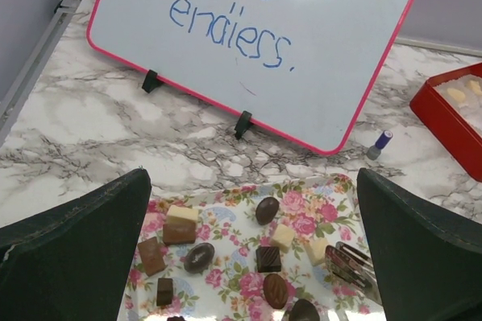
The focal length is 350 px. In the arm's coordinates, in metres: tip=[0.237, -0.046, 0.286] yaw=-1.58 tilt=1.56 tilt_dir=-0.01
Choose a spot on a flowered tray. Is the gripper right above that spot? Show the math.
Flowered tray: pixel (217, 294)
Going straight down, the gripper lands at: (211, 316)
Offset right in the picture: about 0.004 m
Offset up in the picture: about 0.021 m
Picture right, in the arm's axes = (cos(yaw), sin(yaw)) = (cos(-1.58), sin(-1.58)) = (-0.009, -1.000)
Picture up, in the arm's axes = (-sin(yaw), cos(yaw)) = (1.000, -0.009)
Move = offset right * picture right + offset up * picture up = 0.004 * (-0.009, -1.000) + 0.021 * (1.000, -0.009) = (0.021, -0.004) m
Target = tip + move = (0.237, -0.046) + (0.021, -0.004) = (0.258, -0.050) m
Length of the move = sqrt(0.021^2 + (-0.004)^2) = 0.021 m
Lined up (within 0.02 m)? 0.021 >= 0.02, so no
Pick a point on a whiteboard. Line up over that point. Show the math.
Whiteboard: pixel (259, 17)
Going straight down, the gripper lands at: (211, 316)
Offset right in the picture: about 0.025 m
Offset up in the picture: about 0.344 m
Picture right, in the arm's axes = (cos(yaw), sin(yaw)) = (cos(-1.58), sin(-1.58)) = (-0.009, -1.000)
Picture up, in the arm's axes = (-sin(yaw), cos(yaw)) = (1.000, -0.009)
Move = offset right * picture right + offset up * picture up = 0.025 * (-0.009, -1.000) + 0.344 * (1.000, -0.009) = (0.344, -0.028) m
Target = tip + move = (0.237, -0.046) + (0.344, -0.028) = (0.581, -0.074) m
Length of the move = sqrt(0.344^2 + (-0.028)^2) = 0.345 m
Lined up to begin with (within 0.02 m)? 0.345 >= 0.02, so no
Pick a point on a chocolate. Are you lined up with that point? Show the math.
Chocolate: pixel (201, 256)
Going straight down, the gripper lands at: (211, 316)
Offset right in the picture: about -0.018 m
Offset up in the picture: about 0.055 m
Picture right, in the arm's axes = (cos(yaw), sin(yaw)) = (cos(-1.58), sin(-1.58)) = (-0.009, -1.000)
Picture up, in the arm's axes = (-sin(yaw), cos(yaw)) = (1.000, -0.009)
Move = offset right * picture right + offset up * picture up = -0.018 * (-0.009, -1.000) + 0.055 * (1.000, -0.009) = (0.055, 0.018) m
Target = tip + move = (0.237, -0.046) + (0.055, 0.018) = (0.292, -0.028) m
Length of the move = sqrt(0.055^2 + 0.018^2) = 0.058 m
Lined up (within 0.02 m)? 0.058 >= 0.02, so no
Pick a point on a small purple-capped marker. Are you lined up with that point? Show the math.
Small purple-capped marker: pixel (373, 151)
Going straight down, the gripper lands at: (211, 316)
Offset right in the picture: about 0.218 m
Offset up in the picture: about 0.227 m
Picture right, in the arm's axes = (cos(yaw), sin(yaw)) = (cos(-1.58), sin(-1.58)) = (-0.009, -1.000)
Picture up, in the arm's axes = (-sin(yaw), cos(yaw)) = (1.000, -0.009)
Move = offset right * picture right + offset up * picture up = 0.218 * (-0.009, -1.000) + 0.227 * (1.000, -0.009) = (0.225, -0.220) m
Target = tip + move = (0.237, -0.046) + (0.225, -0.220) = (0.462, -0.266) m
Length of the move = sqrt(0.225^2 + (-0.220)^2) = 0.315 m
Lined up (within 0.02 m)? 0.315 >= 0.02, so no
